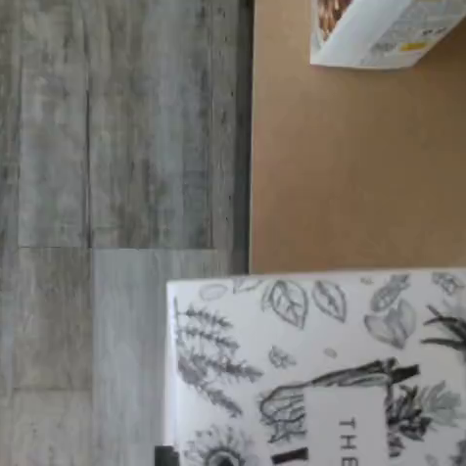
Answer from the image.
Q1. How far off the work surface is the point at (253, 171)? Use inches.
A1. 0.0

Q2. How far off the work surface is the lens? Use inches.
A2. 13.3

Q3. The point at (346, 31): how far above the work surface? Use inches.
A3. 2.0

